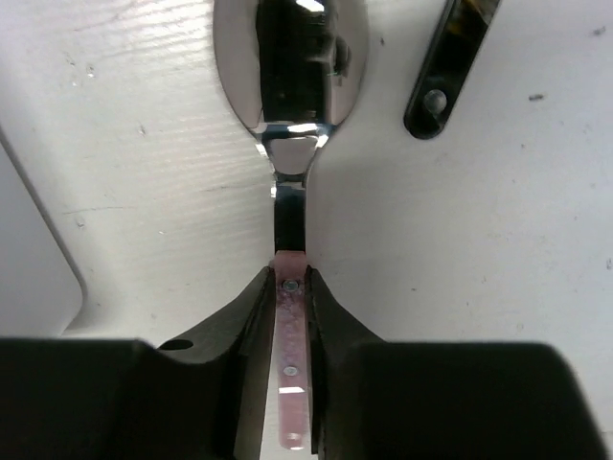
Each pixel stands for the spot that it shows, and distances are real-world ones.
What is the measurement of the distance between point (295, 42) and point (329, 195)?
0.05 m

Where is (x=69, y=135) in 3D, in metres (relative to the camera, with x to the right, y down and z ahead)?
(-0.081, -0.034, 0.126)

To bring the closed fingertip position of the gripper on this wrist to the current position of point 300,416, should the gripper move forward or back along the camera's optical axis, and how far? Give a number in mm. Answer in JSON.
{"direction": "forward", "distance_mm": 26}

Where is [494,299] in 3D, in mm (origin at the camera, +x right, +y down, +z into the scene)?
(76, 26, 150)

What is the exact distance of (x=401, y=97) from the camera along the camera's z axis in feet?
0.38

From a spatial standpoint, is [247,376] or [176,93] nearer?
[247,376]

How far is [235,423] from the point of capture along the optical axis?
0.06 m

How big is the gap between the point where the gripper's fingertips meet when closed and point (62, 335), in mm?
110

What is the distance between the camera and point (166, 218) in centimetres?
13.9

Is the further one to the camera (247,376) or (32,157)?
(32,157)

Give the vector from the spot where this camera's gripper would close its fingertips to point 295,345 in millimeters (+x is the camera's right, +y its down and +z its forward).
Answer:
(2, 29, 6)

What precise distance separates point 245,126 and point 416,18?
59 mm

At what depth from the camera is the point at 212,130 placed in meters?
0.12

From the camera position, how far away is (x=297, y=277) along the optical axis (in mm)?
141

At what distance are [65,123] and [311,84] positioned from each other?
0.08 metres

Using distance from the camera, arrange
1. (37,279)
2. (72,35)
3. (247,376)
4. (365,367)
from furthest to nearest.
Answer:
(37,279) > (72,35) > (247,376) > (365,367)

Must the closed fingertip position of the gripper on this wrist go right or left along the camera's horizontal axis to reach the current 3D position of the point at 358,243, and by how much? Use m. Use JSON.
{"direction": "right", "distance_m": 0.026}

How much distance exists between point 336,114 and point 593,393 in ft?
0.57

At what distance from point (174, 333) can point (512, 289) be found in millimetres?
143

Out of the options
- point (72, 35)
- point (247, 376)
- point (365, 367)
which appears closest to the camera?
point (365, 367)

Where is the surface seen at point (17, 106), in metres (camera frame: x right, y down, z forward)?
(-0.095, -0.042, 0.122)

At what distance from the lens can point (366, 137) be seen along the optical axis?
12.3 cm

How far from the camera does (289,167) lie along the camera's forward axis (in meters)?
0.12

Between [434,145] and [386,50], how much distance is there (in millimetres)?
33

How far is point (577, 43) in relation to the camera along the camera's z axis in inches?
4.24

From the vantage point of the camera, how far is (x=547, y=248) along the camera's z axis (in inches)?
5.46

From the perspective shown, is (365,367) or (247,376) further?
(247,376)
